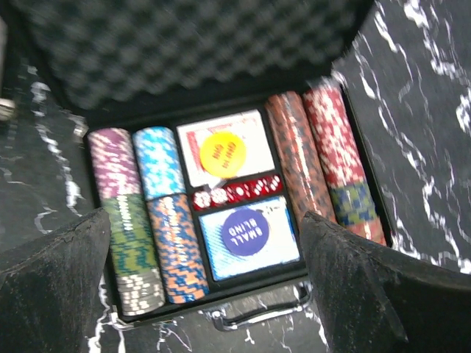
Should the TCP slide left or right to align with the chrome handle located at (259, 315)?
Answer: Right.
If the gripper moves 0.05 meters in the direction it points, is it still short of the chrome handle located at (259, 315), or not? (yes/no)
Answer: No.
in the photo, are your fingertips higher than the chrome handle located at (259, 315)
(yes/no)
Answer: Yes.
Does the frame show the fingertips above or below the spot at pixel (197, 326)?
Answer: Above.
